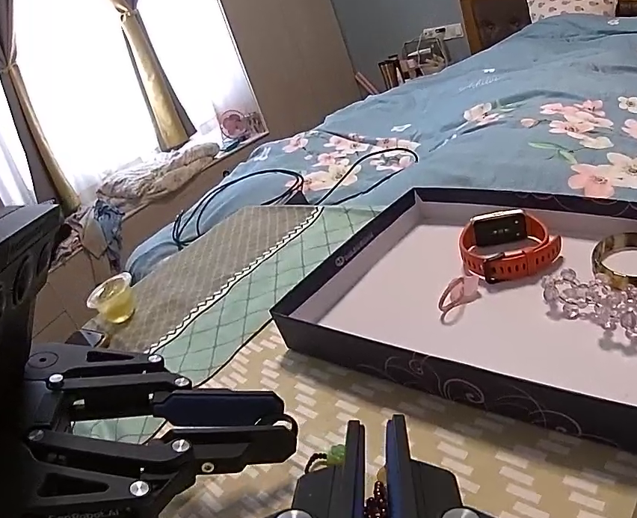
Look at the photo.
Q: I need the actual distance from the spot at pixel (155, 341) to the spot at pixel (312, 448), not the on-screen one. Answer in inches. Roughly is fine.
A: Somewhere around 9 inches.
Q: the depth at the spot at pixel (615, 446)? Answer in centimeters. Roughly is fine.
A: 16 centimeters.
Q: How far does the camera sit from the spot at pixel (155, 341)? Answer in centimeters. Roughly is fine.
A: Approximately 39 centimeters.
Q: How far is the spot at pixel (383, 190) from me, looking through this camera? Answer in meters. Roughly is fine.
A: It's 0.67 meters away.
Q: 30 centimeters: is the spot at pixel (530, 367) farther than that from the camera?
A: nope
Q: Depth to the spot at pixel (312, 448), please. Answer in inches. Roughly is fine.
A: The depth is 9 inches.
